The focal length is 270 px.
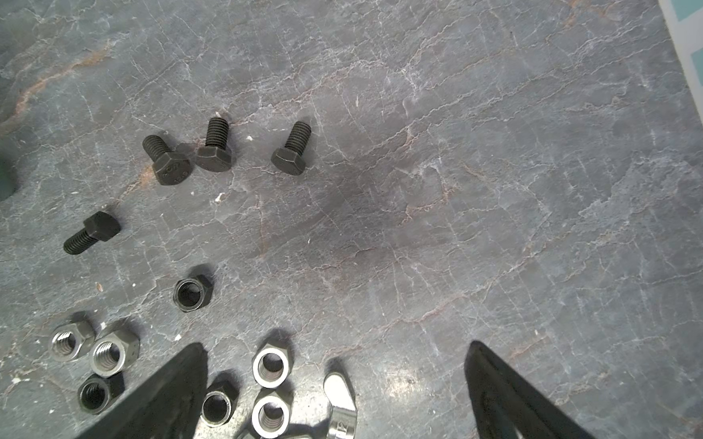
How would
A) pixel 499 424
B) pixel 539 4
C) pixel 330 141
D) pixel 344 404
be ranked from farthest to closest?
pixel 539 4, pixel 330 141, pixel 344 404, pixel 499 424

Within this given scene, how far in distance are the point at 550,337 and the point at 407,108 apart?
186mm

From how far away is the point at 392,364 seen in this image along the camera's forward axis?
191 millimetres

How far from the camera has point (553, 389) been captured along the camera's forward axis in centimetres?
19.8

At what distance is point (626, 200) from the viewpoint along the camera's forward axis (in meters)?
0.214

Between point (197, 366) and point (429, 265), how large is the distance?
0.154 m

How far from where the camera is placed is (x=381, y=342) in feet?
0.628

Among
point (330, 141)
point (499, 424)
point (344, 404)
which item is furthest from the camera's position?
point (330, 141)

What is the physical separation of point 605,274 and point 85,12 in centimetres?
43.9

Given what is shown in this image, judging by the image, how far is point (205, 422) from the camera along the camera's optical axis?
6.63 inches

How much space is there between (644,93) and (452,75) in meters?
0.152

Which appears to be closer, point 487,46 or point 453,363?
point 453,363

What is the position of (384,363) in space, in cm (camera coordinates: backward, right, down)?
(-19.1, 2.2, 9.2)

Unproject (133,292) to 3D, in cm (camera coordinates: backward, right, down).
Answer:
(-18.2, -15.4, 4.8)

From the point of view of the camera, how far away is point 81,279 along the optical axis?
0.591ft

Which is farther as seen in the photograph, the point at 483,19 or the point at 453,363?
the point at 483,19

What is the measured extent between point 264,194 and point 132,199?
97mm

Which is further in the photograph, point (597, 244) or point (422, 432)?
point (597, 244)

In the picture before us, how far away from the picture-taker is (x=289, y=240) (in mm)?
193

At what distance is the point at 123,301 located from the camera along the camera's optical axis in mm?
181

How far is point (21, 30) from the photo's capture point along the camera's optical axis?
7.49 inches

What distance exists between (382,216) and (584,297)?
15.4 cm

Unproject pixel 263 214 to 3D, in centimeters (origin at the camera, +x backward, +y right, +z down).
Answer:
(-19.3, -6.5, -0.3)
